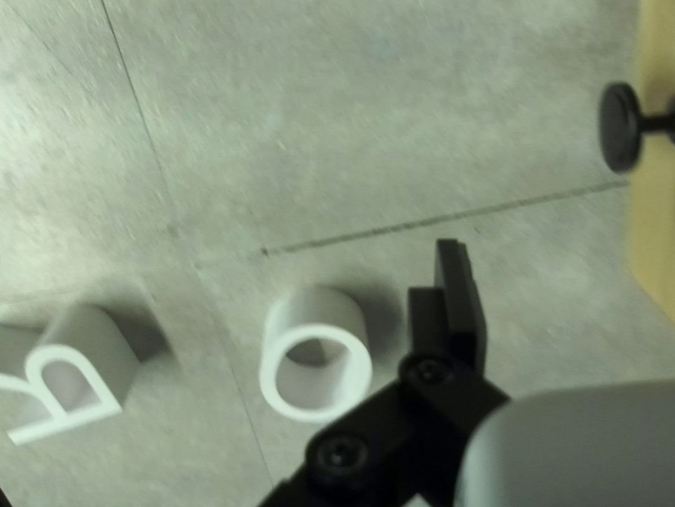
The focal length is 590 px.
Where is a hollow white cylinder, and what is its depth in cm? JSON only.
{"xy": [316, 369], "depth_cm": 37.7}
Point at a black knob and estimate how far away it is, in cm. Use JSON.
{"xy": [627, 125], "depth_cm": 19.5}
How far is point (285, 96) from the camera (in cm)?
30.1
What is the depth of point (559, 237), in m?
0.35
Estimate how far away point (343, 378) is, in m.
0.35
